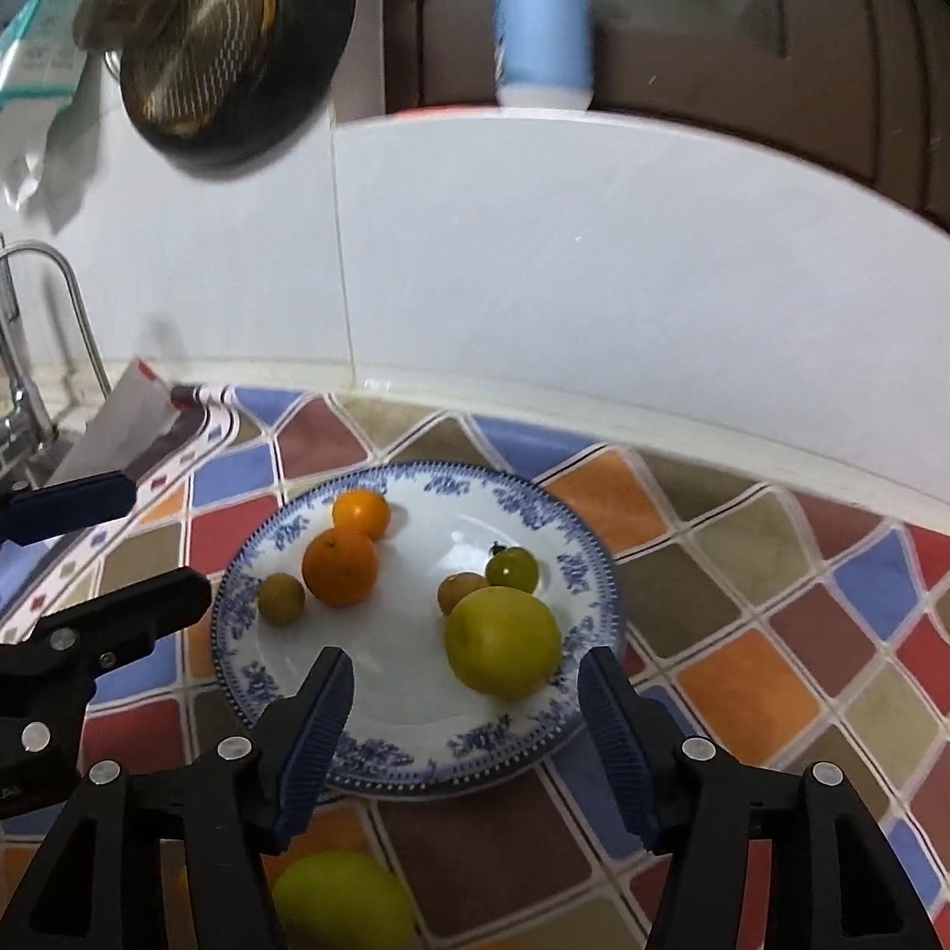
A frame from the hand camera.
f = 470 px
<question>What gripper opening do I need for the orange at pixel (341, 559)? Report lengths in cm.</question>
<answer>Close to 4.0 cm.</answer>
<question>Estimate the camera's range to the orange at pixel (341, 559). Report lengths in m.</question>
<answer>It's roughly 0.232 m from the lens.</answer>
